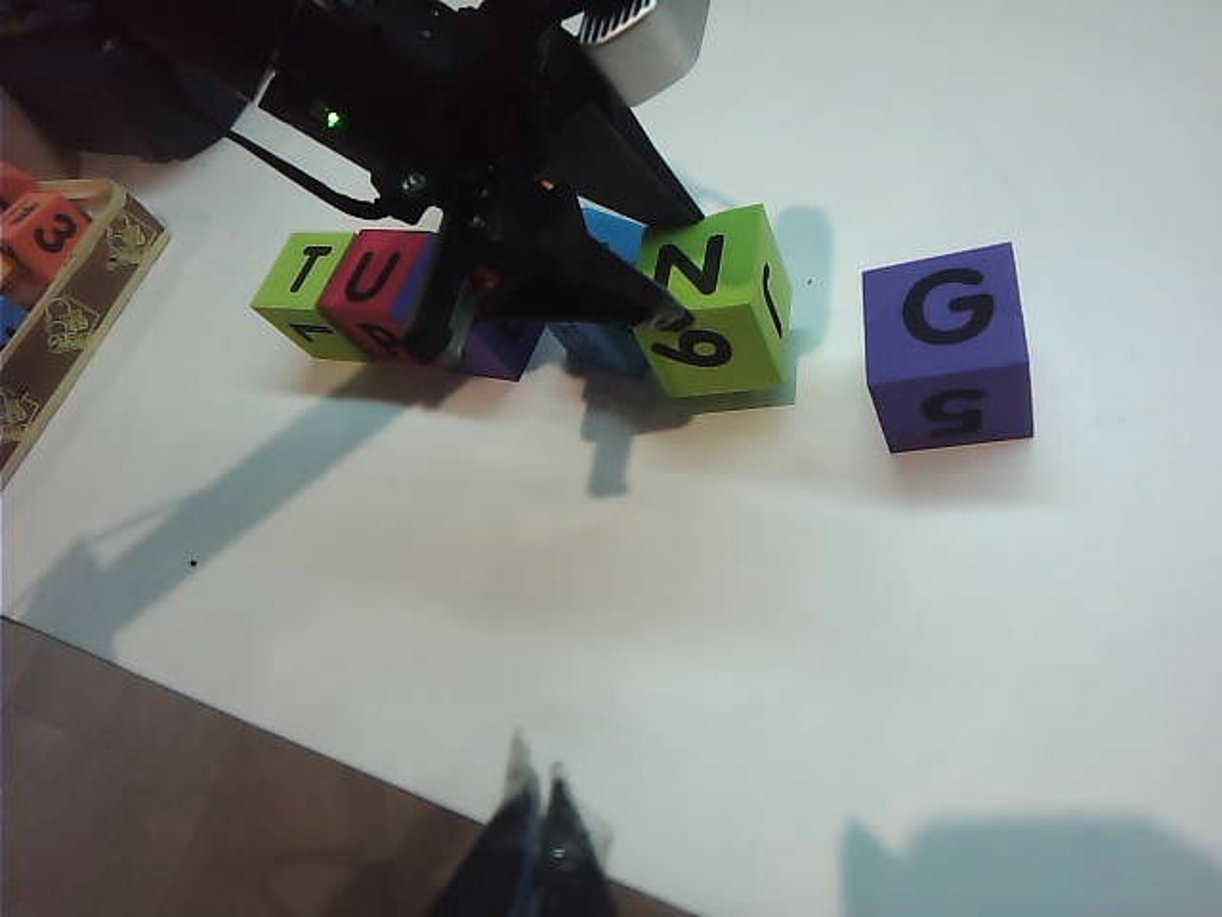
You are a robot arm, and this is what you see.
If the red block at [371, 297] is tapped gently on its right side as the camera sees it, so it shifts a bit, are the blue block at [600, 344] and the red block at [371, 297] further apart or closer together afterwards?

further apart

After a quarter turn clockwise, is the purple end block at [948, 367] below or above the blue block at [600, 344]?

below

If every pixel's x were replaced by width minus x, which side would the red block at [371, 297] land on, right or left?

right

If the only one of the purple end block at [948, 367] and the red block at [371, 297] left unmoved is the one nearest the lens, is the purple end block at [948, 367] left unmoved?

yes

